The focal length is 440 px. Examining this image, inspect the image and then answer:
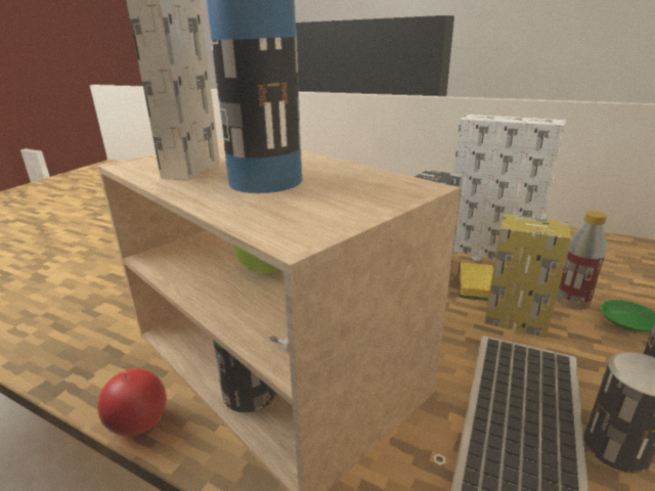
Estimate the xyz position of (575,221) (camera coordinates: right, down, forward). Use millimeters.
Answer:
(602, -59, 1096)

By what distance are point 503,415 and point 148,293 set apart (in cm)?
55.1

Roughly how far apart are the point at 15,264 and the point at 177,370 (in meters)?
0.61

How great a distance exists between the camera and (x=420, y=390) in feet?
1.90

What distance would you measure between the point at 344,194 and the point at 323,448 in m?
0.27

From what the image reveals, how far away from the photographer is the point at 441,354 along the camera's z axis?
68.7 cm

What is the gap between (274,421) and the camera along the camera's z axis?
1.834ft

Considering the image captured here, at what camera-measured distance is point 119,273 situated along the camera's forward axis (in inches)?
36.52

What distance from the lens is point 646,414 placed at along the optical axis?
464 mm

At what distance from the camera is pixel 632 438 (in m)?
0.48

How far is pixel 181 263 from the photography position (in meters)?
0.64

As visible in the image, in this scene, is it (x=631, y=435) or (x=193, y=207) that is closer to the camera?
(x=193, y=207)

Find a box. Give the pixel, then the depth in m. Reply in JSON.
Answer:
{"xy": [527, 273], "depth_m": 0.690}

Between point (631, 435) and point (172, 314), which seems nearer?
point (631, 435)

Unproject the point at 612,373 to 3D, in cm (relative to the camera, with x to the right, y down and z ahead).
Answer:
(30.3, 13.7, 48.2)

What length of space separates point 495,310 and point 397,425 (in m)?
0.28

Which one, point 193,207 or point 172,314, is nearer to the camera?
point 193,207

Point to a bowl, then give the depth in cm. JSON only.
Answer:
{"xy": [629, 315], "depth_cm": 76.7}

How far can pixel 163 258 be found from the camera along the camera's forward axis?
2.161 feet

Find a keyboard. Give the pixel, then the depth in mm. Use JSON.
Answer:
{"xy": [522, 422], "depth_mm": 551}
